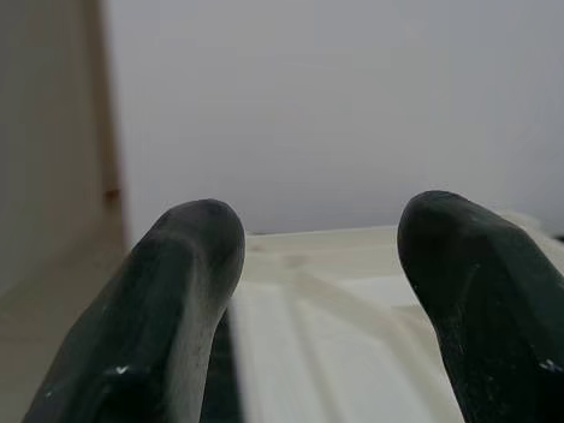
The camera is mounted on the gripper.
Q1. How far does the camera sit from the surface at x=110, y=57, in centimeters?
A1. It's about 54.5 centimeters away.

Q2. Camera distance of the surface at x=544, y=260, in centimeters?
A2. Roughly 7.0 centimeters from the viewpoint.

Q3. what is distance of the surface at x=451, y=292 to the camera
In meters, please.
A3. 0.080 meters, roughly.

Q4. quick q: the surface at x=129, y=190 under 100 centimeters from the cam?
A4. Yep

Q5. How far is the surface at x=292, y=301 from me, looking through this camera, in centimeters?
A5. Maybe 43.0 centimeters.

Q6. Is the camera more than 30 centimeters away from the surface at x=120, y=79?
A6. Yep

